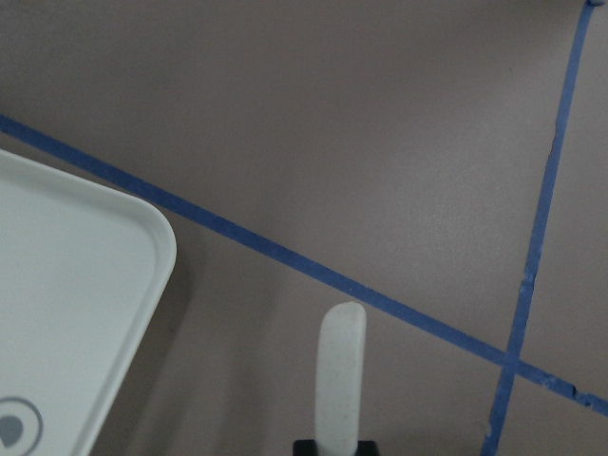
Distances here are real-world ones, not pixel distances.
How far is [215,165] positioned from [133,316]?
0.099m

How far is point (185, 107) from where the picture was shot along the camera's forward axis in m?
0.276

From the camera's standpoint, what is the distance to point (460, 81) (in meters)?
0.324

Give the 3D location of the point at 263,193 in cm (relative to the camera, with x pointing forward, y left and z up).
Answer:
(26.9, 2.5, 2.3)

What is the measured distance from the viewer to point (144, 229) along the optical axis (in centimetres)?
24.8

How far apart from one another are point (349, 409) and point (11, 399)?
0.181 m

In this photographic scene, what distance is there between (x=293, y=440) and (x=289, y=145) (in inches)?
6.77

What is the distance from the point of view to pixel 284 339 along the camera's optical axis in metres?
0.247

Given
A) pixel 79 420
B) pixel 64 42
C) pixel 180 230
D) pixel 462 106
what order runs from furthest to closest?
pixel 462 106
pixel 64 42
pixel 180 230
pixel 79 420

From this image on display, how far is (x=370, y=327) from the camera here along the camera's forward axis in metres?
0.259

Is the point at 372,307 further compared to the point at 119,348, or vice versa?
the point at 372,307

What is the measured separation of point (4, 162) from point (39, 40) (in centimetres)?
8.4

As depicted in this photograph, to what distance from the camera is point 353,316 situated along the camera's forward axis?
0.427ft

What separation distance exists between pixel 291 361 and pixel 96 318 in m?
0.106

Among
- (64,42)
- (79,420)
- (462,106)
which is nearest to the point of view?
(79,420)

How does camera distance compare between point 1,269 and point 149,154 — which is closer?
point 1,269

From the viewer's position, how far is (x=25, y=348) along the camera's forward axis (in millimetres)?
222

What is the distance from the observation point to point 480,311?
27.7 cm

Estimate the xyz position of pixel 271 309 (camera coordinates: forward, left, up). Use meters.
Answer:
(0.250, 0.019, -0.045)

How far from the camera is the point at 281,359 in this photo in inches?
9.61

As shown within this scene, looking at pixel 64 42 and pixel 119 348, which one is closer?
pixel 119 348

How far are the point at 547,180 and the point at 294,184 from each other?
0.182 meters

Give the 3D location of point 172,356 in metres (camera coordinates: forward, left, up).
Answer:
(0.234, 0.070, -0.067)
